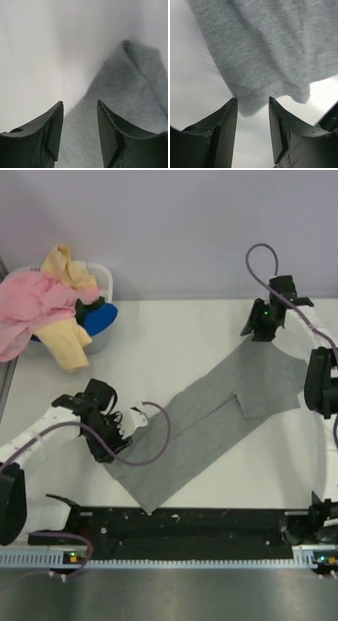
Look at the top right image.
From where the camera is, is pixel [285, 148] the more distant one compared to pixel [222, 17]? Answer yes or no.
no
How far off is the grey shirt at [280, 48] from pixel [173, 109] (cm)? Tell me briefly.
approx 15.2cm
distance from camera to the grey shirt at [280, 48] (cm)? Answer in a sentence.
The camera is 15.1cm from the grey shirt at [280, 48].
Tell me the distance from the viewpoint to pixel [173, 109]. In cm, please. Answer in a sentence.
It's roughly 18.6cm from the lens.
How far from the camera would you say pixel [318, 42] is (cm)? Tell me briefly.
Approximately 15.4cm.
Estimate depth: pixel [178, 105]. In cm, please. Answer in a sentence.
It's roughly 18.4cm from the lens.
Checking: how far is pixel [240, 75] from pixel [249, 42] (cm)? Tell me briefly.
Close to 3.7cm.
